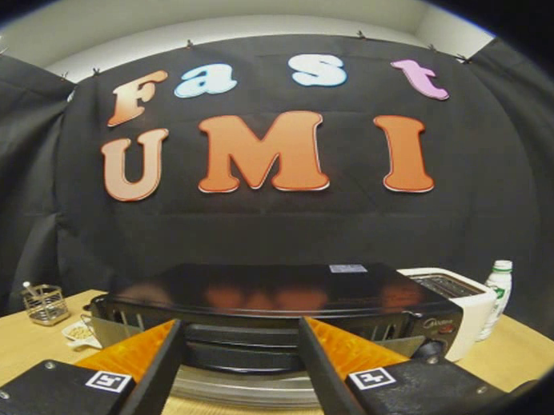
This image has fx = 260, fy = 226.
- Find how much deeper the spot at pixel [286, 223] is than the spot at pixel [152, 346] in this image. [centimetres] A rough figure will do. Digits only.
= 61
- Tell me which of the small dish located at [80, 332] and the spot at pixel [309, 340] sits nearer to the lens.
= spot at pixel [309, 340]
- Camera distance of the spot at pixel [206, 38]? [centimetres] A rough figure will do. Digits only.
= 75
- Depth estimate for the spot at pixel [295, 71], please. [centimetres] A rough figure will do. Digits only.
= 70
